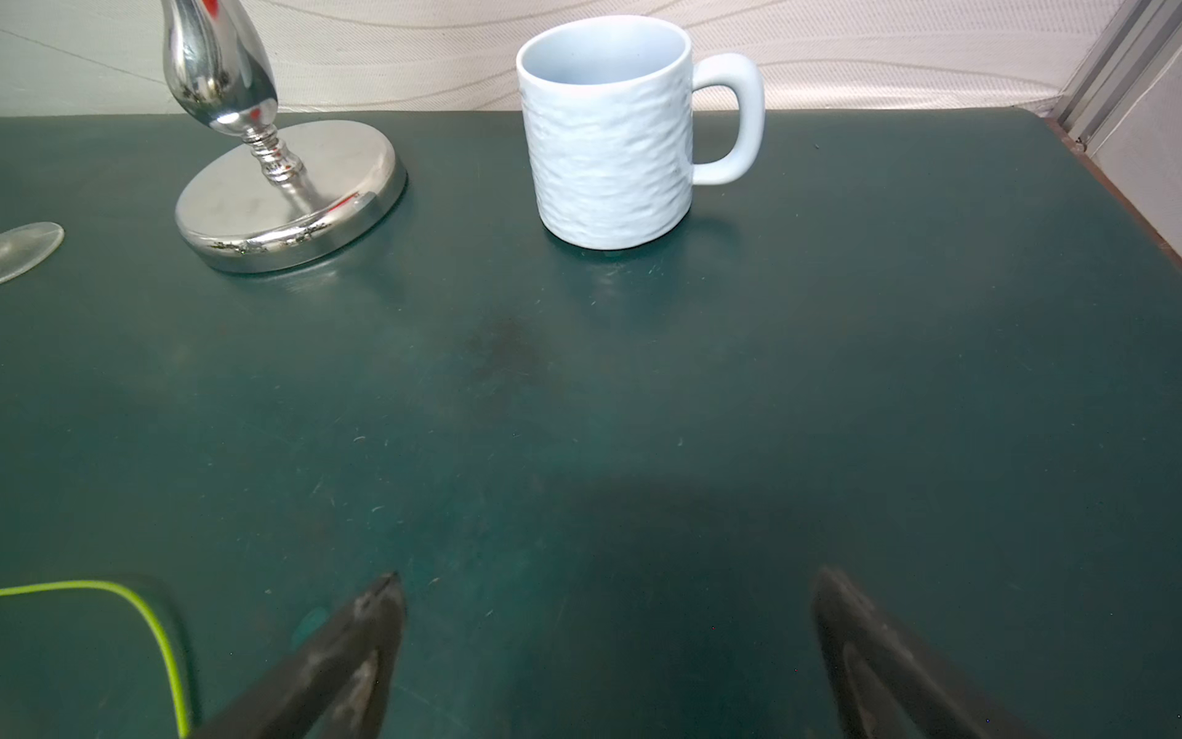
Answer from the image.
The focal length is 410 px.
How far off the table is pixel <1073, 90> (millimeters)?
Relative to the table, the height of pixel <1073, 90> is 21mm.
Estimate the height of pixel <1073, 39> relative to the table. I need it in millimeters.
Pixel <1073, 39> is 50mm above the table.
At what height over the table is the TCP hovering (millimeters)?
To bring its tips level with the table, the hand must descend 64mm.
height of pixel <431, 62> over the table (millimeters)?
Relative to the table, the height of pixel <431, 62> is 34mm.
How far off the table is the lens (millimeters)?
The camera is 170mm above the table.
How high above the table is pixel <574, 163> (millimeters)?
Relative to the table, the height of pixel <574, 163> is 51mm.
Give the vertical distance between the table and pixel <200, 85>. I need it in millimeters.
Pixel <200, 85> is 88mm above the table.
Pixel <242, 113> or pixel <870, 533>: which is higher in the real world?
Of pixel <242, 113> and pixel <870, 533>, pixel <242, 113> is higher.
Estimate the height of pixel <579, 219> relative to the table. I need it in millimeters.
Pixel <579, 219> is 19mm above the table.
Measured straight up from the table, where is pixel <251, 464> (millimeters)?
Relative to the table, the height of pixel <251, 464> is 0mm.
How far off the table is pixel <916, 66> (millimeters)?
Measured up from the table, pixel <916, 66> is at 33mm.
